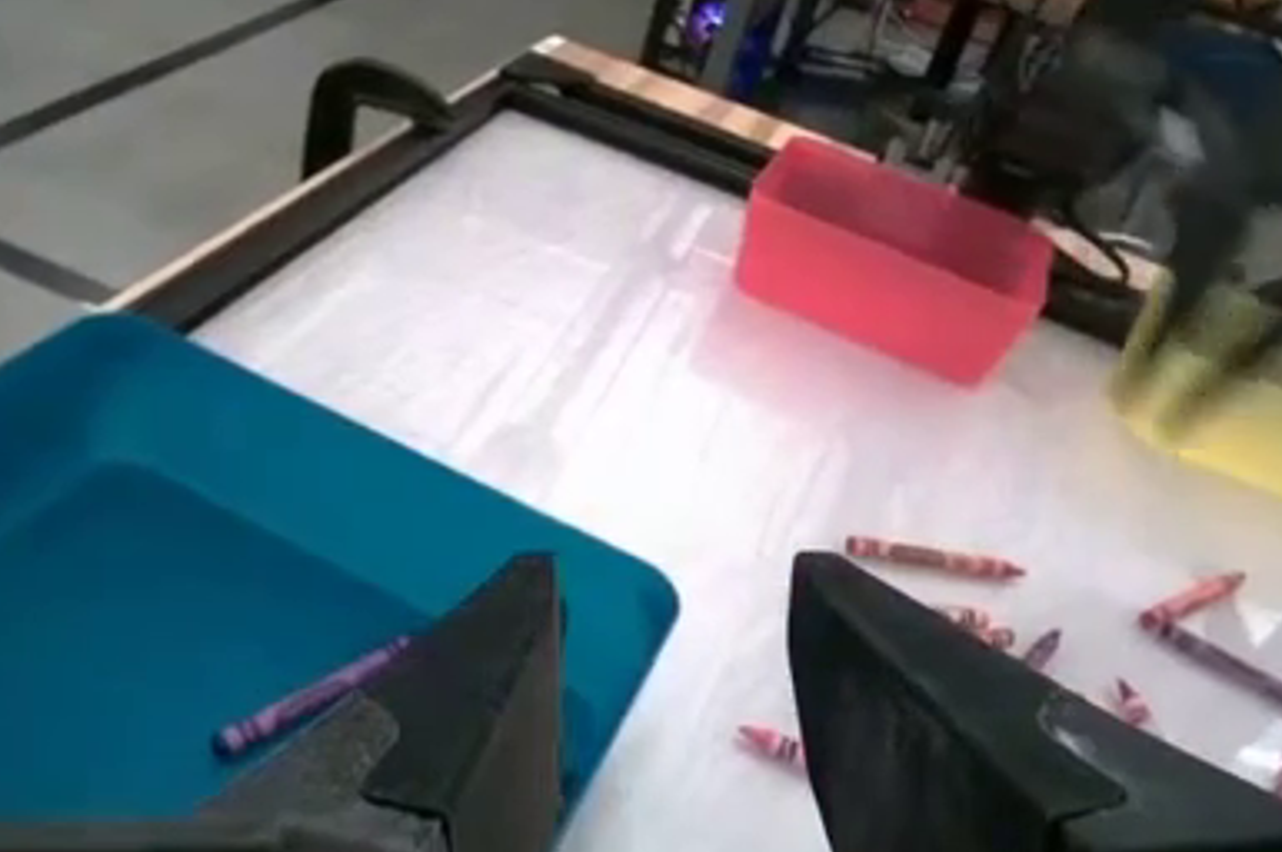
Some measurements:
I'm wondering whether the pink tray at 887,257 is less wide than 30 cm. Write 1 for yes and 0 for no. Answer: 1
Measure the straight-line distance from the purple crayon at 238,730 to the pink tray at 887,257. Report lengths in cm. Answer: 50.0 cm
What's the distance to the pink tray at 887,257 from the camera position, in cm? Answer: 69.1 cm
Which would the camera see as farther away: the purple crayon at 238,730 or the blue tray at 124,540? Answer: The blue tray
